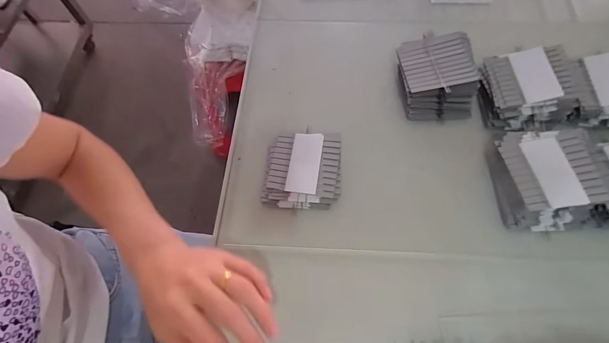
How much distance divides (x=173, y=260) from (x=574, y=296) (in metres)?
0.397

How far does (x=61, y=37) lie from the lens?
4.881 ft

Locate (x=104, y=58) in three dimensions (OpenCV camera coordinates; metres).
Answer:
(-1.029, -0.579, 1.549)

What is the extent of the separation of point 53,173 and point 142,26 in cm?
154.9

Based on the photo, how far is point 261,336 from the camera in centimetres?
24.2

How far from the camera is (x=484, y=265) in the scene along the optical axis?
1.048ft

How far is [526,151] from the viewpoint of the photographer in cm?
33.8

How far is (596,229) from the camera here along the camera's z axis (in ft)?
1.086

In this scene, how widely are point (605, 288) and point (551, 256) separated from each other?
56 millimetres

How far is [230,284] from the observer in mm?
250

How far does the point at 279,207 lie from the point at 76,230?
11.71 inches

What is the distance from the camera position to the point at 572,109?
14.09 inches

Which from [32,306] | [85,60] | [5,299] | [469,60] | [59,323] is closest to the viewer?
[5,299]

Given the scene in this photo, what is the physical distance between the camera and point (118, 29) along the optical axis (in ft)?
5.099

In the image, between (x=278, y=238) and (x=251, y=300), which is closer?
(x=251, y=300)

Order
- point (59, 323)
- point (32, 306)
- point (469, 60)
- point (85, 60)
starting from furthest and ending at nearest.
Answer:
point (85, 60)
point (469, 60)
point (59, 323)
point (32, 306)

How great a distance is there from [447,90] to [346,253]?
8.92 inches

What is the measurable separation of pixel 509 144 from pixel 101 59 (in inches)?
72.38

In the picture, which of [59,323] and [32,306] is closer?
[32,306]

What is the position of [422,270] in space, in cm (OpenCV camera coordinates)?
(12.4, 10.5, 31.8)

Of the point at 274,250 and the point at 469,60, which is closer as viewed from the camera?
the point at 274,250

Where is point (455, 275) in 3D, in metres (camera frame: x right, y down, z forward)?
(0.159, 0.109, 0.318)

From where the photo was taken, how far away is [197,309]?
9.43 inches
